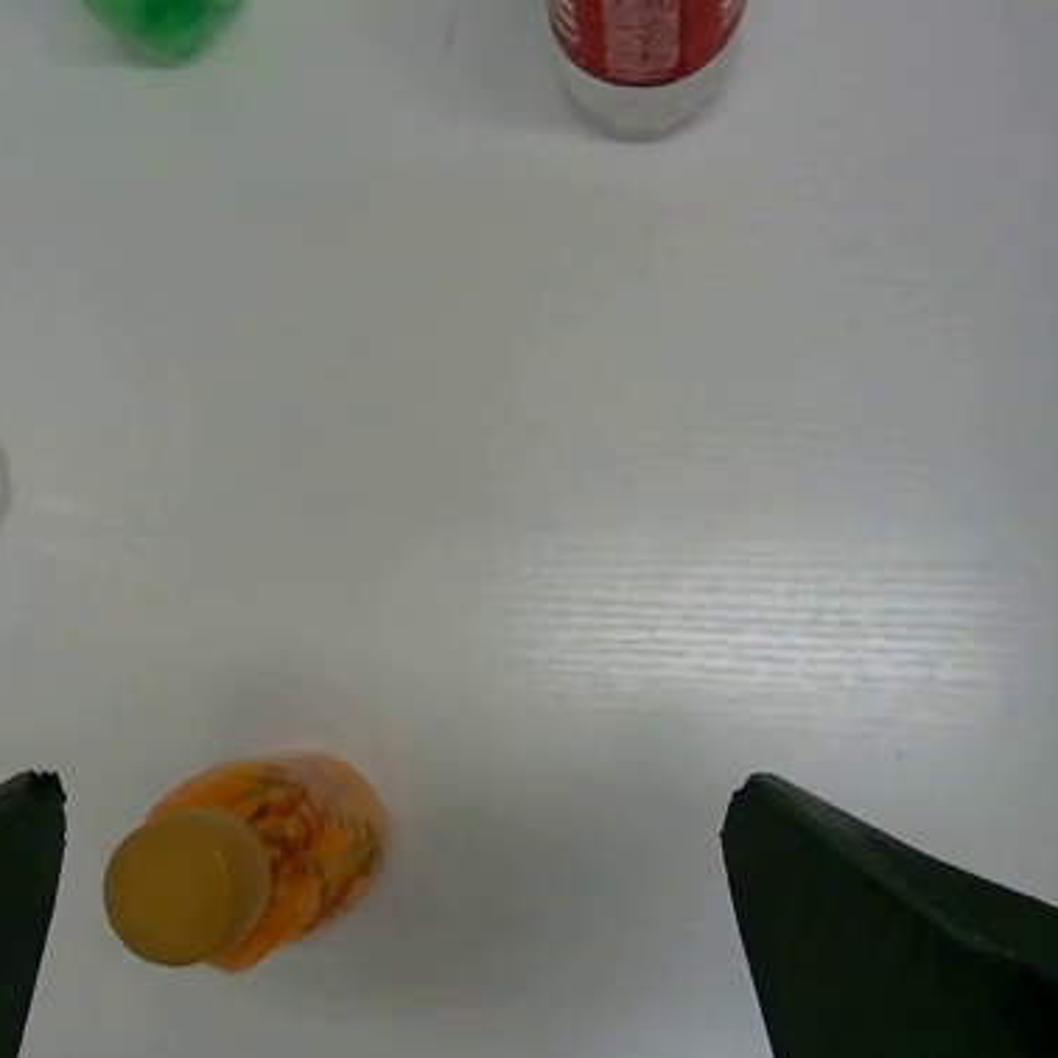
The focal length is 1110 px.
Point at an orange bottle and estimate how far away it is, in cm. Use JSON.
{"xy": [253, 852], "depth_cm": 30.0}
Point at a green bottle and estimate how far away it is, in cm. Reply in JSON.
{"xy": [163, 4], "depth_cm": 39.5}
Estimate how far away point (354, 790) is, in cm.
37.3
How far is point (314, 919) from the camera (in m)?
0.357
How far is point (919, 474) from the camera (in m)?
0.361
